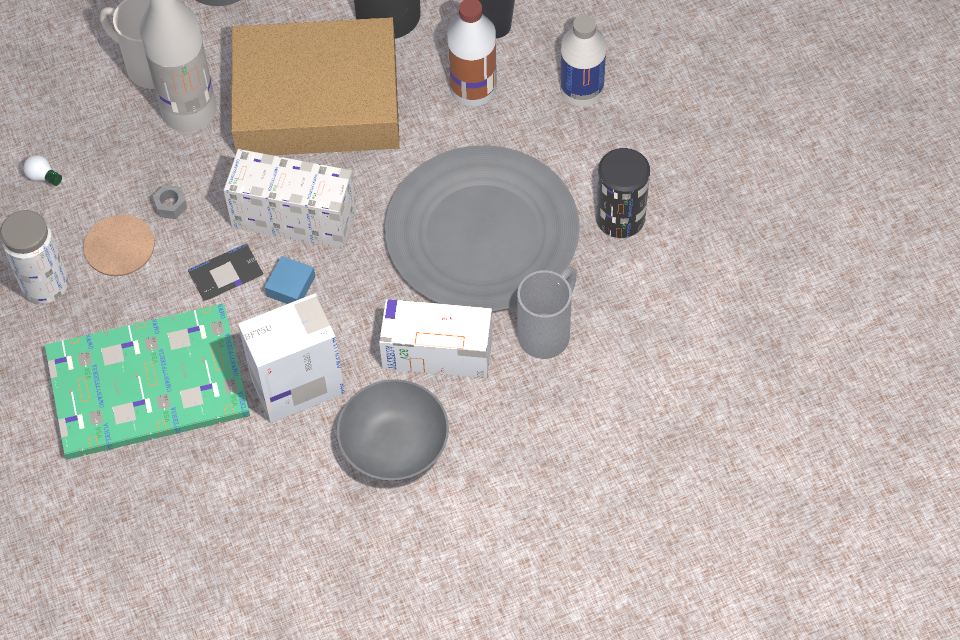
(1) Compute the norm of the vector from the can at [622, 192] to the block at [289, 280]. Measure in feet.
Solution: 1.5
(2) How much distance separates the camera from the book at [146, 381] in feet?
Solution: 8.6
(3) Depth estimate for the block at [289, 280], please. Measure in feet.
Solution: 8.8
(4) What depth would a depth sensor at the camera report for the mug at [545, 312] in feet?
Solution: 8.8
